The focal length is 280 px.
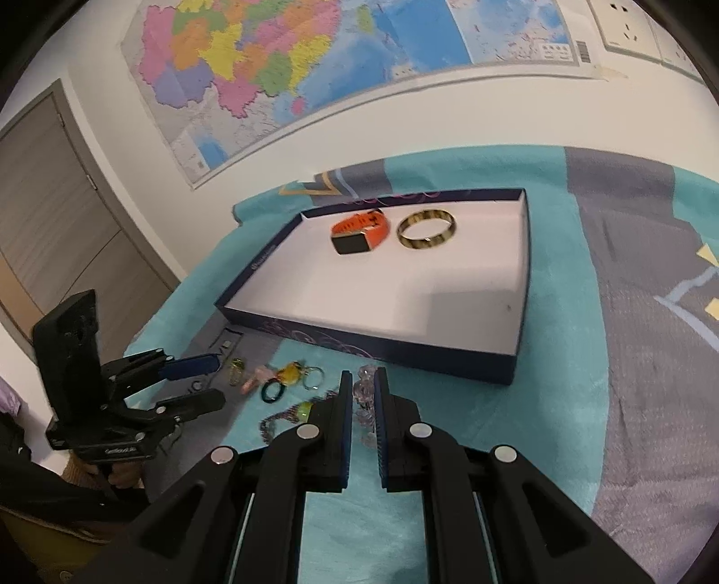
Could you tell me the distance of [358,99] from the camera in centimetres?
31.1

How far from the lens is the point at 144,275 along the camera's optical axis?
43.51 inches

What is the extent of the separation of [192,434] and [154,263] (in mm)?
1376

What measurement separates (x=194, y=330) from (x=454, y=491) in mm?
377

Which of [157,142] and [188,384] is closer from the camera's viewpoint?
[188,384]

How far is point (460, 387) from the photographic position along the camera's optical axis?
0.499 ft

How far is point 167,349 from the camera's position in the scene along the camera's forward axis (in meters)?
0.334

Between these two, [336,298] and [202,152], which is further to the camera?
[202,152]

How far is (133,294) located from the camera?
41.52 inches

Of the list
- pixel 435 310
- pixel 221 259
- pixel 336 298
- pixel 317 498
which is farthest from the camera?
pixel 221 259

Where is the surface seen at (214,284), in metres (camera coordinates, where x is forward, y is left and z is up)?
(0.410, 0.244, 0.044)

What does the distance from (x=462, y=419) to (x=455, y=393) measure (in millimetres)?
18

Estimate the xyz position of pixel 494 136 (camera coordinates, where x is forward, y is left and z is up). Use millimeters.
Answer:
(269, -170, 222)

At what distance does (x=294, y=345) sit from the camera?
23.5 cm

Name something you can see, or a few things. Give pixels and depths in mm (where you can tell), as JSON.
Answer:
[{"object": "orange watch", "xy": [360, 232], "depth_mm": 271}, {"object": "box", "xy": [377, 348], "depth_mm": 173}, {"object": "gold bangle", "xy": [426, 229]}, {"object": "clear bead bracelet", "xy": [364, 394]}]

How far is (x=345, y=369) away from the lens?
0.644ft

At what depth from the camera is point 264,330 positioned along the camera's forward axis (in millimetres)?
259

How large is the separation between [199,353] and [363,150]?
371 mm
